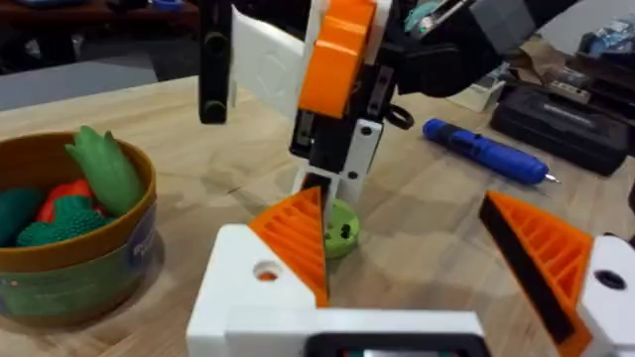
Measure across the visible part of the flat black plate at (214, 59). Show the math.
Actual size ≈ 2.1 cm
Edges: (199, 62), (231, 62)
Size in pixels = 231 - 199 = 32 px
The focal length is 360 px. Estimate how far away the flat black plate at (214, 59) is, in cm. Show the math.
Depth = focal length × actual size / size in pixels = 360 × 2.1 / 32 = 23.6 cm
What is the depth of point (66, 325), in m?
0.26
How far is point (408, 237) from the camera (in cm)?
41.6
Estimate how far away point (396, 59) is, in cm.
24.8
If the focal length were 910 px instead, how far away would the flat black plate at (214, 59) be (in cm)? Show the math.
Depth = focal length × actual size / size in pixels = 910 × 2.1 / 32 = 59.7 cm
